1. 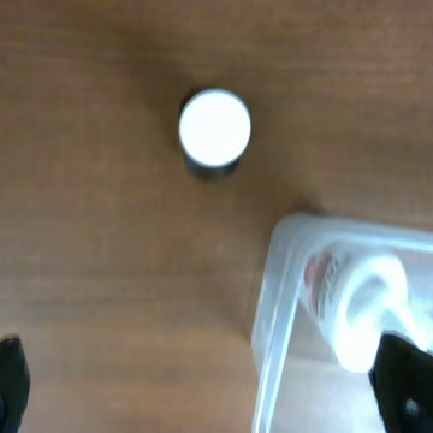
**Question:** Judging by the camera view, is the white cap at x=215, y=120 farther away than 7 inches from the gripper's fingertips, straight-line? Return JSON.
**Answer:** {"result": false}

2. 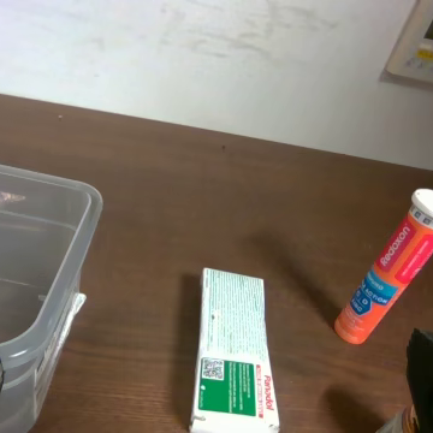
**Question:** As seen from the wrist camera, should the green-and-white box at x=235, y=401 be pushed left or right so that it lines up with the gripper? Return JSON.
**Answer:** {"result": "left"}

